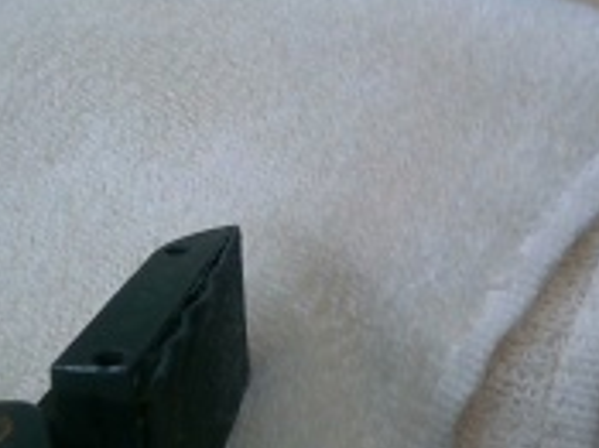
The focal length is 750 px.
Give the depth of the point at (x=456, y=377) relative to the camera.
85 mm
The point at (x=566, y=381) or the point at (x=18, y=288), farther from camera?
The point at (x=18, y=288)
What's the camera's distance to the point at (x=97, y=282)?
106 mm
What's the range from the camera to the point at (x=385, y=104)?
107 mm
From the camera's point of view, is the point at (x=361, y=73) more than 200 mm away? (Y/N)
N
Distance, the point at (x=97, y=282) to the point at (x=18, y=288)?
15 mm
